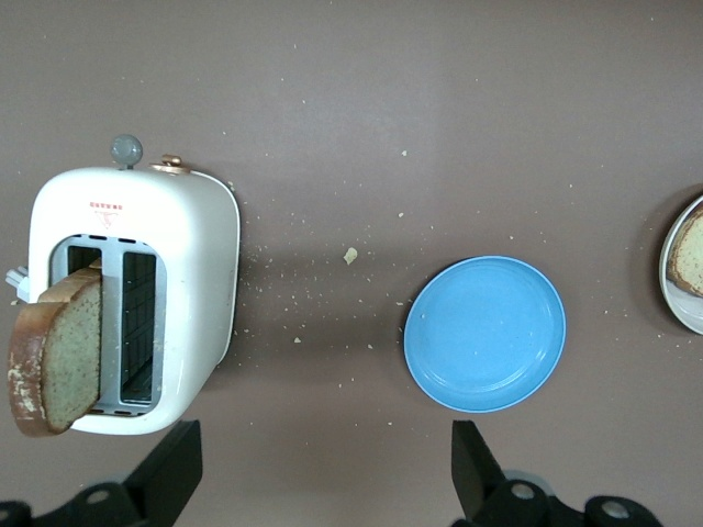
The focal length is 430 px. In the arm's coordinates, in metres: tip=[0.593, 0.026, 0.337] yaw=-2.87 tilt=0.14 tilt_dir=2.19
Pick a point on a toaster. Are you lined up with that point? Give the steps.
Toaster: pixel (159, 224)
Where the gripper would land: (331, 256)
Error right in the image ~ -0.128 m
Error up in the image ~ 0.062 m
Image right, in the arm's axes = (cos(yaw), sin(yaw)) = (cos(-2.87), sin(-2.87)) = (-0.963, -0.268)
Image up, in the arm's axes = (-sin(yaw), cos(yaw)) = (0.268, -0.963)
Move = error right * image right + error up * image up = -0.128 * (-0.963, -0.268) + 0.062 * (0.268, -0.963) = (0.140, -0.025) m
New position = tip + move = (0.593, 0.026) + (0.140, -0.025) = (0.733, 0.001) m
Length of the move = sqrt(0.140**2 + (-0.025)**2) = 0.142 m
Lined up (within 0.02 m)? 0.142 >= 0.02, so no
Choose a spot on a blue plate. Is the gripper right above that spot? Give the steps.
Blue plate: pixel (487, 324)
Where the gripper would land: (331, 256)
Error right in the image ~ 0.190 m
Error up in the image ~ -0.091 m
Image right, in the arm's axes = (cos(yaw), sin(yaw)) = (cos(-2.87), sin(-2.87)) = (-0.963, -0.268)
Image up, in the arm's axes = (-sin(yaw), cos(yaw)) = (0.268, -0.963)
Move = error right * image right + error up * image up = 0.190 * (-0.963, -0.268) + (-0.091) * (0.268, -0.963) = (-0.207, 0.037) m
New position = tip + move = (0.593, 0.026) + (-0.207, 0.037) = (0.386, 0.063) m
Length of the move = sqrt((-0.207)**2 + 0.037**2) = 0.210 m
Lined up (within 0.02 m)? 0.210 >= 0.02, so no
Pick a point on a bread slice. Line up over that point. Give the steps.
Bread slice: pixel (55, 343)
Where the gripper would land: (331, 256)
Error right in the image ~ -0.182 m
Error up in the image ~ -0.009 m
Image right, in the arm's axes = (cos(yaw), sin(yaw)) = (cos(-2.87), sin(-2.87)) = (-0.963, -0.268)
Image up, in the arm's axes = (-sin(yaw), cos(yaw)) = (0.268, -0.963)
Move = error right * image right + error up * image up = -0.182 * (-0.963, -0.268) + (-0.009) * (0.268, -0.963) = (0.173, 0.057) m
New position = tip + move = (0.593, 0.026) + (0.173, 0.057) = (0.766, 0.083) m
Length of the move = sqrt(0.173**2 + 0.057**2) = 0.182 m
Lined up before the move (within 0.02 m)? 0.182 >= 0.02, so no
